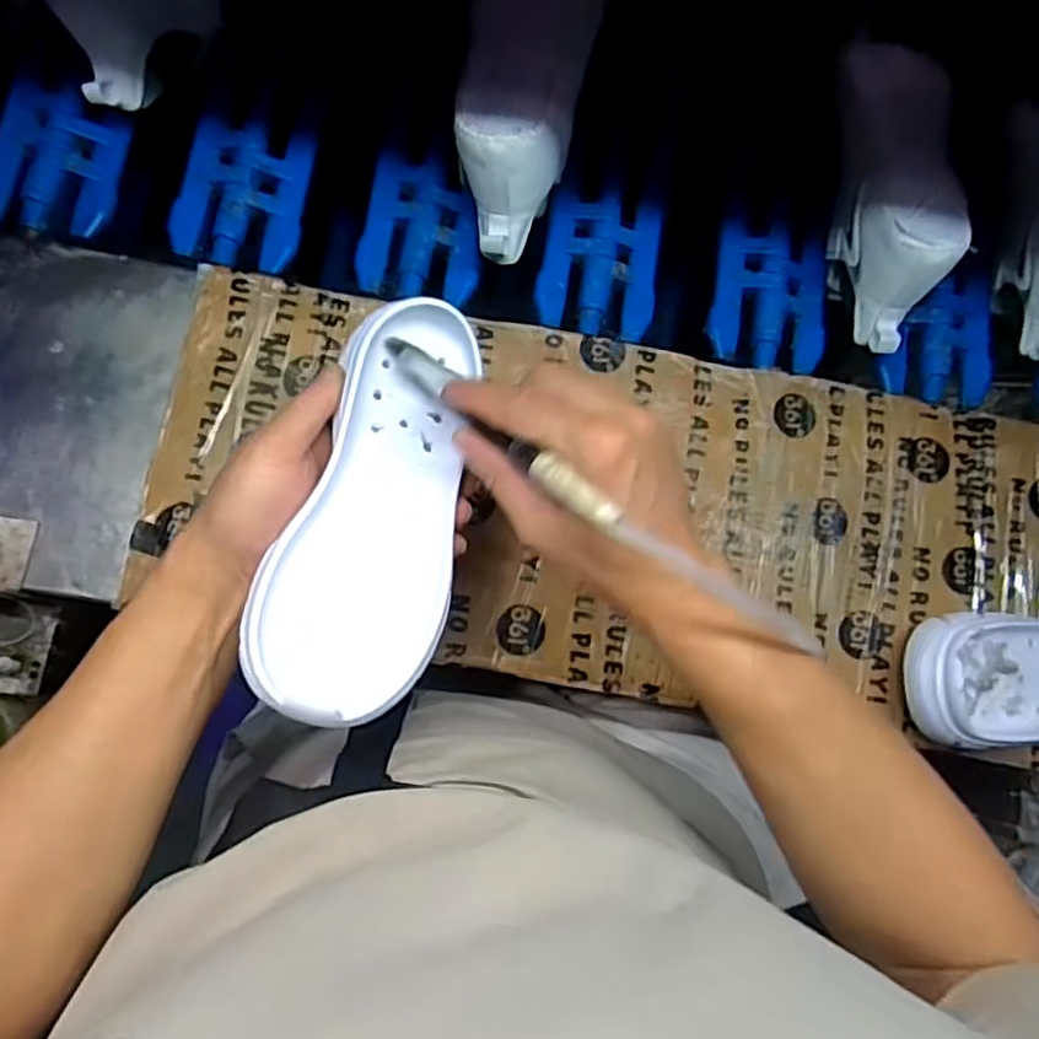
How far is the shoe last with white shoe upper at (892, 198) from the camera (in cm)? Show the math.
Endpoints: (892, 44), (892, 354)
Real size: about 23.3 cm
Size in pixels = 354 - 44 = 310 px
Focal length: about 750 px
Depth = focal length * real size / size in pixels = 750 * 23.3 / 310 = 56.4 cm
